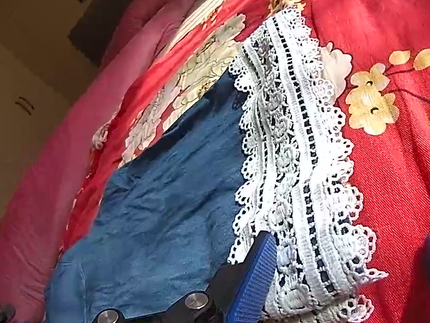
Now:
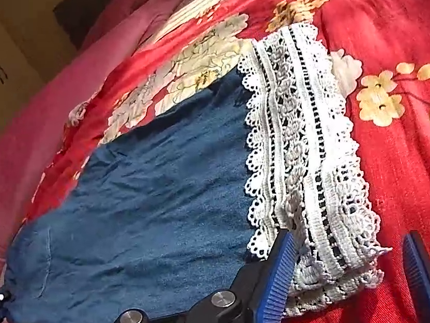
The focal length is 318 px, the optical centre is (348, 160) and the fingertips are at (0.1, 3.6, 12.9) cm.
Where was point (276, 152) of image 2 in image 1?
[269, 158]
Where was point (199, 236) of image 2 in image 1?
[204, 252]
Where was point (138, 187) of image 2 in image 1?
[151, 208]
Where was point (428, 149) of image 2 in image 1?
[428, 162]
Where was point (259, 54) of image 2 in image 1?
[247, 51]
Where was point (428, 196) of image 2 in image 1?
[429, 223]
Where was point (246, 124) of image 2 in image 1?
[240, 128]
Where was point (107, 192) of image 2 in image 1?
[126, 216]
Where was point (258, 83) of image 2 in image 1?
[250, 82]
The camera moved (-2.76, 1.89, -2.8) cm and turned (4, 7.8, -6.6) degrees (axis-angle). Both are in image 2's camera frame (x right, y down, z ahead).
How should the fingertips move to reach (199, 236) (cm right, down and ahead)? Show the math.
Match in image 1: (204, 252)
Lens distortion: too large to triangulate
Depth ~ 17.7 cm
Right of the camera ~ -9.2 cm
Down from the camera ~ 4.7 cm
From the fingertips = (right, down, depth) - fingertips = (-9.2, 4.7, 17.7) - (0.1, 3.6, 12.9) = (-9.3, 1.1, 4.8) cm
Between the fingers? no
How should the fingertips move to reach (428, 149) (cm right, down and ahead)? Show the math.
Match in image 1: (428, 162)
Lens distortion: small
With the camera's turn undone = (428, 162) rotated by (-4, -7.8, 6.6) degrees = (382, 190)
Disparity in x = 382 - 428 = -46 px
Pixels from centre = 382 - 348 = 34 px
Depth = (focal length * move right - pixels from centre * move ahead) / disparity = (318 * (-2.76) - 34 * (-2.8)) / (-46) = (-877.68 - (-95.2)) / (-46) = -782.48 / (-46) = 17.0 cm
Right of the camera = (x - centre x) * depth / focal length = (428 - 348) * 17.0 / 318 = 4.3 cm
Down from the camera = (y - centre y) * depth / focal length = (149 - 160) * 17.0 / 318 = -0.6 cm
From the fingertips = (right, down, depth) - fingertips = (4.3, -0.6, 17.0) - (0.1, 3.6, 12.9) = (4.2, -4.2, 4.1) cm
Between the fingers? no
